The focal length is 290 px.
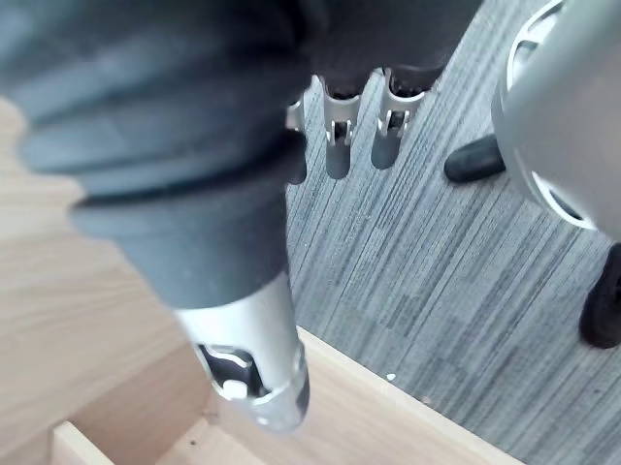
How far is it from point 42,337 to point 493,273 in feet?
2.22

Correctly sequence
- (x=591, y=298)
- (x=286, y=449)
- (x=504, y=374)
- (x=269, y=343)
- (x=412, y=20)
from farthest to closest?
(x=286, y=449), (x=504, y=374), (x=591, y=298), (x=269, y=343), (x=412, y=20)

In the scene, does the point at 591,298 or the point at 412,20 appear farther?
the point at 591,298

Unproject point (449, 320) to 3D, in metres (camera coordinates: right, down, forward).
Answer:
(0.297, 0.154, 0.587)

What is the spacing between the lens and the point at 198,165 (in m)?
0.05

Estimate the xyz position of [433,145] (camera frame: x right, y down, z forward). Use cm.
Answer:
(24.9, -18.4, 55.3)

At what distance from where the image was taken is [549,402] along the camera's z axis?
0.54 metres

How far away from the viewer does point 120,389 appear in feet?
1.41

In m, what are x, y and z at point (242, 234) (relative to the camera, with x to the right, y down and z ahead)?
(-0.013, -0.002, 0.065)

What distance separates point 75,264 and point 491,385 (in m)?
0.72

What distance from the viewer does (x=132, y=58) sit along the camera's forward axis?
0.04 m

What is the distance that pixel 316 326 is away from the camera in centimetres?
70.4

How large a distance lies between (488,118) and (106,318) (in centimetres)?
67.2

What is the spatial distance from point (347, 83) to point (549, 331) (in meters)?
0.64

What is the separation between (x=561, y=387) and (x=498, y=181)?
39.3 centimetres

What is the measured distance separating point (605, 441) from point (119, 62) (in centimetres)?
83.7

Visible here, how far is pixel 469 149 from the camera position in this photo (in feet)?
1.70

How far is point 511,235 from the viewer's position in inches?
20.71

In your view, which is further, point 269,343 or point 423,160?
point 423,160

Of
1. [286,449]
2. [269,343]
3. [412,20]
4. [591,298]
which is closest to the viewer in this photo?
[412,20]

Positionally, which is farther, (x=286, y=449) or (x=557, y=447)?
(x=286, y=449)

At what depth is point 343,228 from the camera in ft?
2.11

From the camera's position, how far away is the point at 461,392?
597mm
